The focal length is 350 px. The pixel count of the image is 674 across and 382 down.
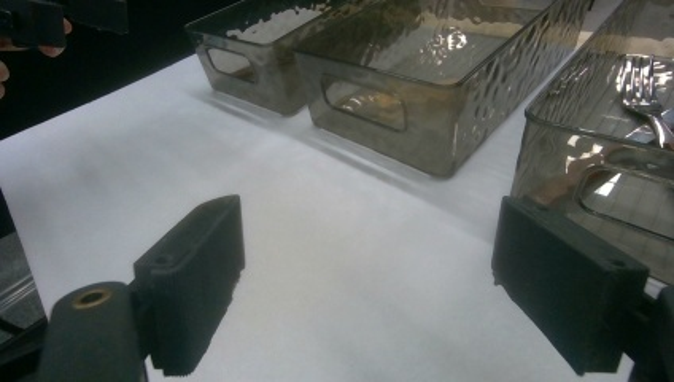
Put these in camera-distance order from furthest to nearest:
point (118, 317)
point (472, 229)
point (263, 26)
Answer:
point (263, 26), point (472, 229), point (118, 317)

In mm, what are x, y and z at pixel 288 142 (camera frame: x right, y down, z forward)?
(-45, -46, 326)

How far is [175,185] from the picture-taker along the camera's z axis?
307 millimetres

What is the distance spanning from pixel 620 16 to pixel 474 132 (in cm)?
14.2

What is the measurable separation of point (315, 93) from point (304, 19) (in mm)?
271

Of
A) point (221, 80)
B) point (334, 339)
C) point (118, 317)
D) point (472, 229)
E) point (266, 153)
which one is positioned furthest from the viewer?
point (221, 80)

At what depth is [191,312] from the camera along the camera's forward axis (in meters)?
0.07

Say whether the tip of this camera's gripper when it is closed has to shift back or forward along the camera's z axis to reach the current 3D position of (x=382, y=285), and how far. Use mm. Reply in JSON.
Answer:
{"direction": "forward", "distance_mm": 91}

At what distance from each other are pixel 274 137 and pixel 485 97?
0.626 feet

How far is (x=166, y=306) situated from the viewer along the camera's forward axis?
63 millimetres

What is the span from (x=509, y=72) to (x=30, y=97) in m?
1.19

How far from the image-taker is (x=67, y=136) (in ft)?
1.34

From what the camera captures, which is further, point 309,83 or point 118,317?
point 309,83

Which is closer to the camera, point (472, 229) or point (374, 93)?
point (472, 229)

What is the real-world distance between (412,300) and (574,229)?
128mm

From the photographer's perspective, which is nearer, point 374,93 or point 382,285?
point 382,285

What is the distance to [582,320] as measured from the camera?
0.07 metres

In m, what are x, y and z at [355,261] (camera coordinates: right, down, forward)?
(0.012, 0.045, 0.218)

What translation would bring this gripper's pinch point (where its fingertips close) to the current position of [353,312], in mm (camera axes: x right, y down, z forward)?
(1, 62, 82)

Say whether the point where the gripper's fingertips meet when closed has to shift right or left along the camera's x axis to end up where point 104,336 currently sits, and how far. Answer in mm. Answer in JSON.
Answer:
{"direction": "left", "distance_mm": 43}

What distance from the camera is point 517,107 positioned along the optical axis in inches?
11.89

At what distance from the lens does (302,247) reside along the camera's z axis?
23.4 cm

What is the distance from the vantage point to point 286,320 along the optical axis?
19.7 cm

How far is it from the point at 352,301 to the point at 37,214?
0.999 ft

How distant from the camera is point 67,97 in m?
0.96

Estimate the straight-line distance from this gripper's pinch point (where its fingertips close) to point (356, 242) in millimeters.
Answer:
120

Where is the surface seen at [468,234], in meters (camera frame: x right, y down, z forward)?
(0.083, 0.028, 0.218)
